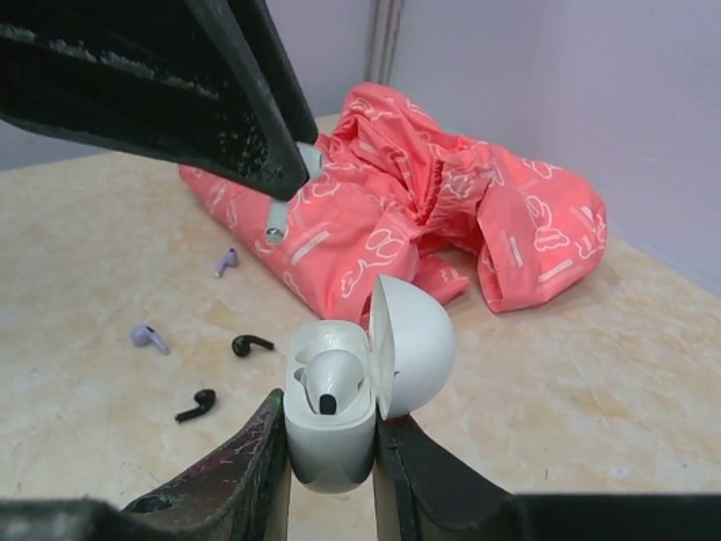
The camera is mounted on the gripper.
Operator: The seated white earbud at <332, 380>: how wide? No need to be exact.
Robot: 14mm
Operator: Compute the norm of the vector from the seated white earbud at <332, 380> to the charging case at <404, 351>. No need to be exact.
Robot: 17mm
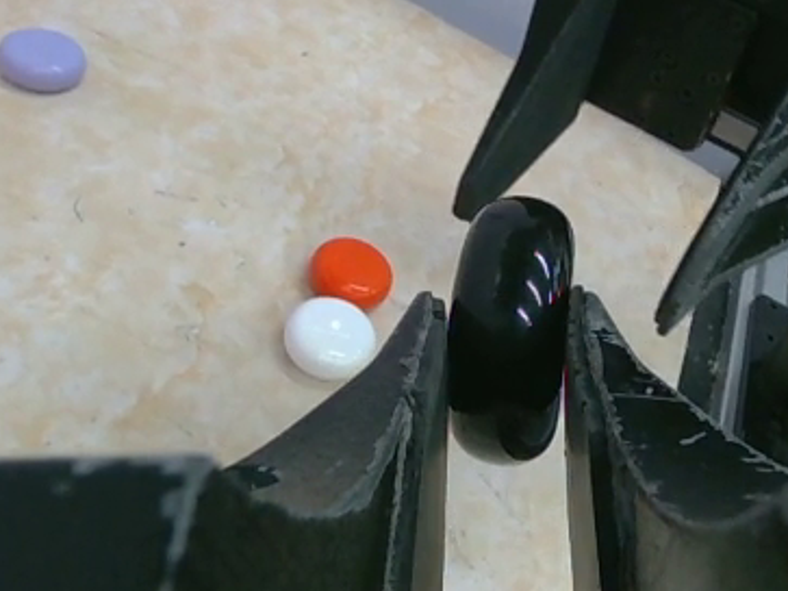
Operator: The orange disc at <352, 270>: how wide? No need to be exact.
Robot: 49mm
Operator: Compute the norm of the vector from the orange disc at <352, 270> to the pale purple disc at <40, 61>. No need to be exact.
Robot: 233mm
